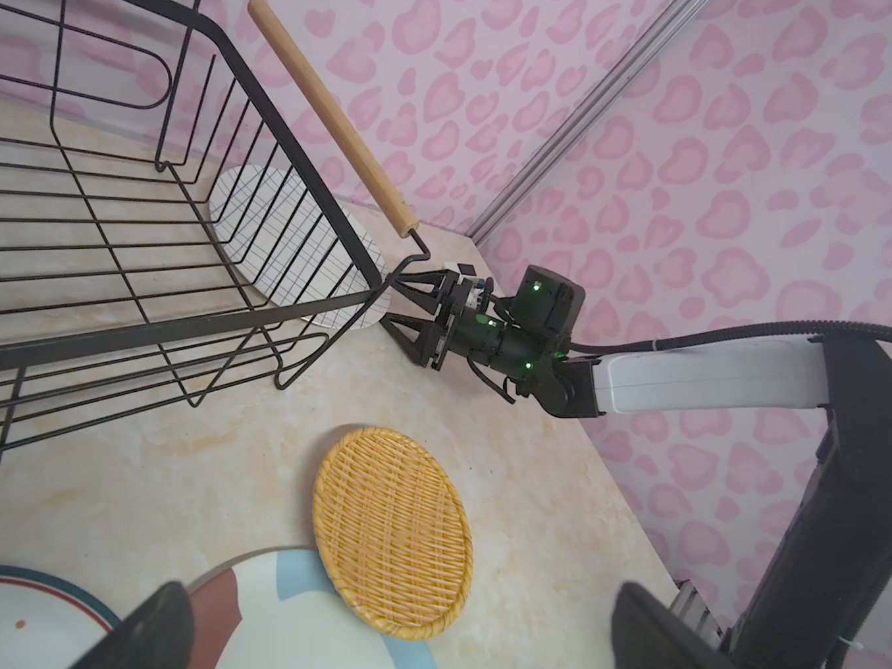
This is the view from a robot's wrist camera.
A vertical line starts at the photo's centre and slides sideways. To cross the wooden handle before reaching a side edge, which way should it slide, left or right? left
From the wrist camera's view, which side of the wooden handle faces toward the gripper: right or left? right
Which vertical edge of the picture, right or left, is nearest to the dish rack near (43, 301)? left
